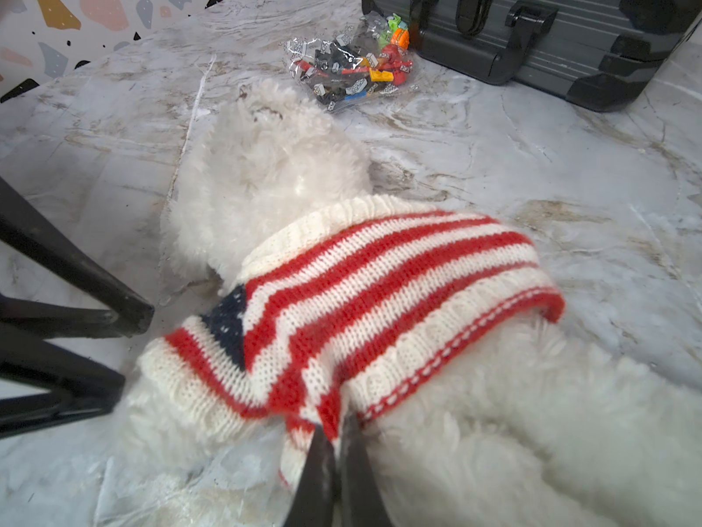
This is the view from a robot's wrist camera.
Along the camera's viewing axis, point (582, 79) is 27.9 cm out.
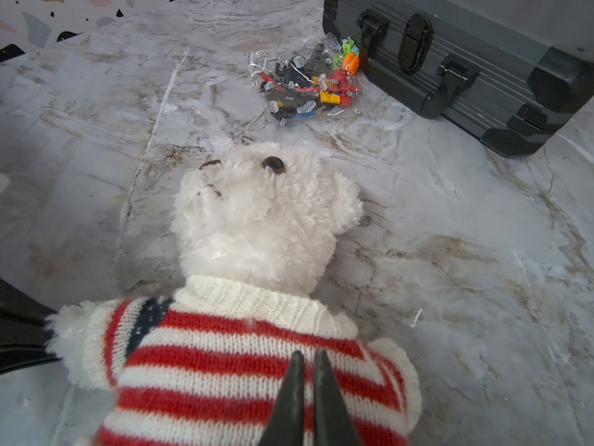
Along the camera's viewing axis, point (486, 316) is 19.7 cm out.
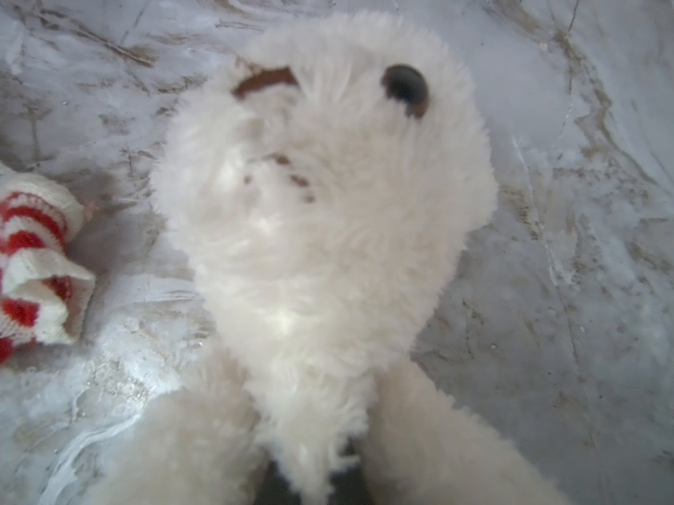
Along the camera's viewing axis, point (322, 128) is 5.9 cm out.
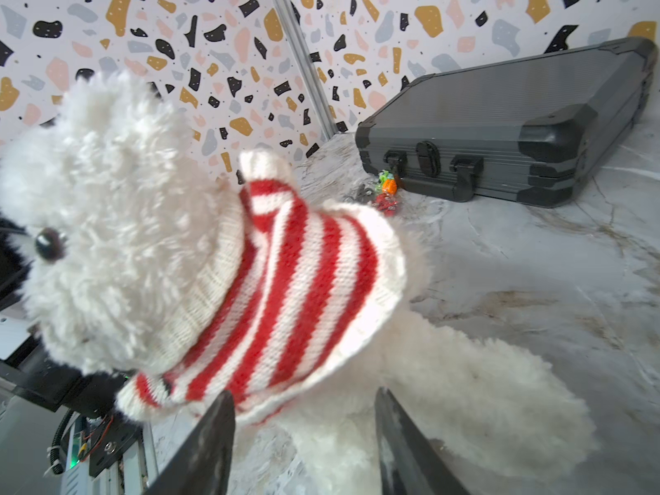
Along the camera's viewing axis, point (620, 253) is 29.5 cm out.
